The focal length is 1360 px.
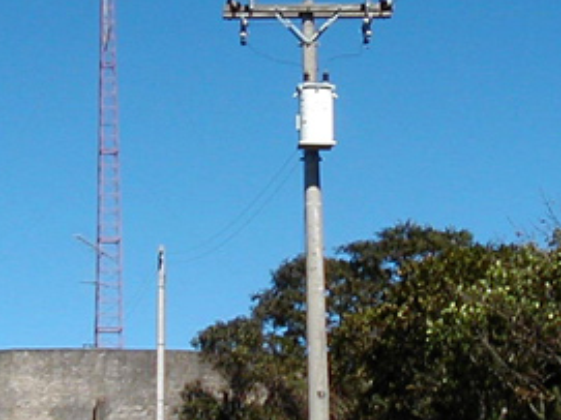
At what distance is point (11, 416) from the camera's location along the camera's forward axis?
1299 inches

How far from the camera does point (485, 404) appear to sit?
77.3 feet

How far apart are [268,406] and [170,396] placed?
287 centimetres

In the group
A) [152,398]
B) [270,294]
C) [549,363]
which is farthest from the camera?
[270,294]

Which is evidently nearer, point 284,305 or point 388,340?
point 388,340

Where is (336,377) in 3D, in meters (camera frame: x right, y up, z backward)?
(1.16, -3.50, -28.41)

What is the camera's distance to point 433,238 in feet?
129

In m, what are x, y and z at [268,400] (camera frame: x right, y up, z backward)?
(-0.29, -4.40, -31.29)

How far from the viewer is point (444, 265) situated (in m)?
25.3

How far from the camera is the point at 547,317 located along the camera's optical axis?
19.0 m

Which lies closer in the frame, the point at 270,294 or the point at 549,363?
the point at 549,363

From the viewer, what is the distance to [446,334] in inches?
893

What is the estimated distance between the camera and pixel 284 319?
125ft

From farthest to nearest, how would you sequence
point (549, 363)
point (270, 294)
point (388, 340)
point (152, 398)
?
point (270, 294) → point (152, 398) → point (388, 340) → point (549, 363)

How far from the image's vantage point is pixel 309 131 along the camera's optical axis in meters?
17.6

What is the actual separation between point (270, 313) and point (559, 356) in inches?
774

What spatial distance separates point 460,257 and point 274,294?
14039 mm

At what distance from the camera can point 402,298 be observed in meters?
26.8

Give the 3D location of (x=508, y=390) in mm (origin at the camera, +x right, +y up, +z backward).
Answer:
(3602, -2865, -21805)

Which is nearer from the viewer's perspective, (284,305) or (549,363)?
(549,363)

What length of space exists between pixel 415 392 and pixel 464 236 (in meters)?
14.1

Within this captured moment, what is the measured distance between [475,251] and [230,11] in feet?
29.3

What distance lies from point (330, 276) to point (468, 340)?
1765 cm
